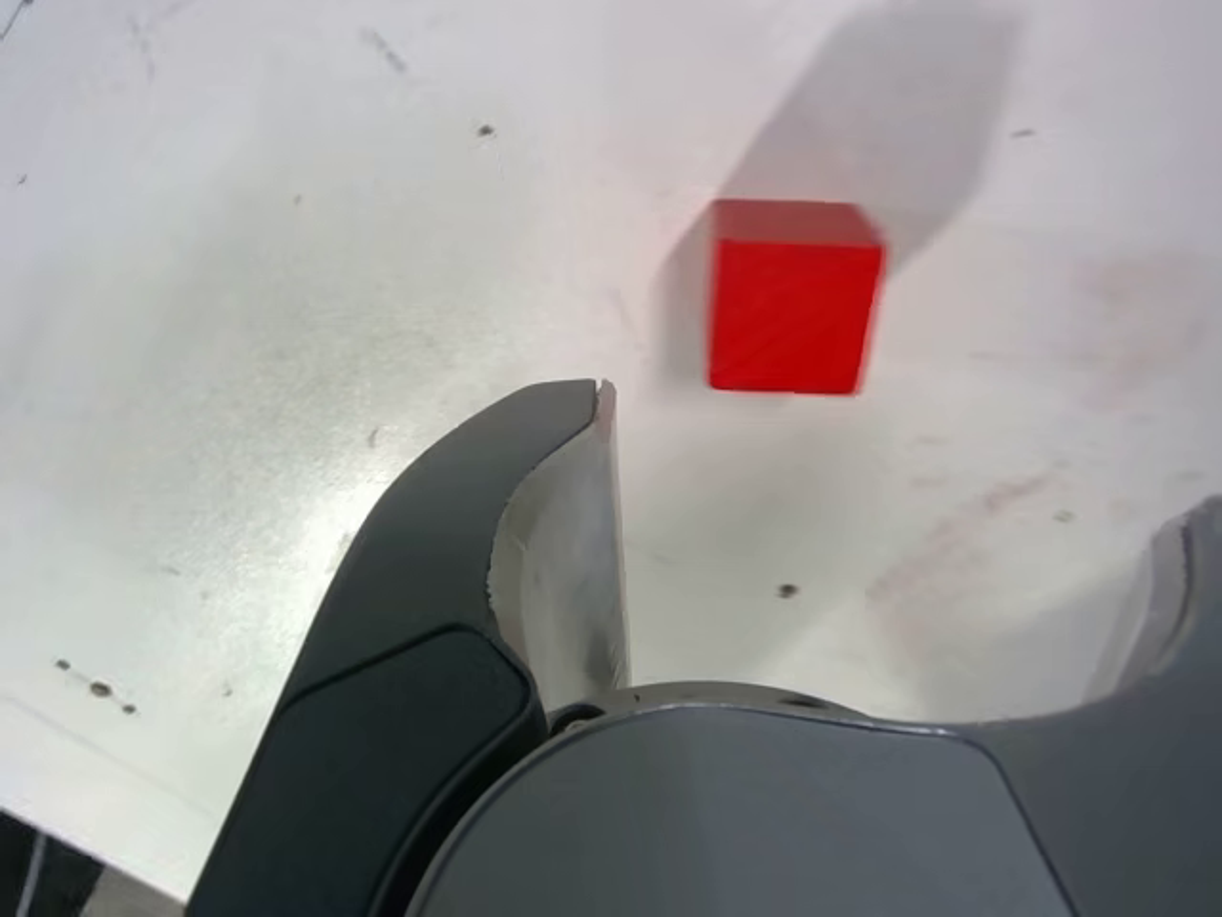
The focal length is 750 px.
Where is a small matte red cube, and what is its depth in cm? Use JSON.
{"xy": [795, 262], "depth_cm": 17.3}
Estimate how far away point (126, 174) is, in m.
0.219
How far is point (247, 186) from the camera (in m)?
0.218
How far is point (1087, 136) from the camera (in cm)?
18.9
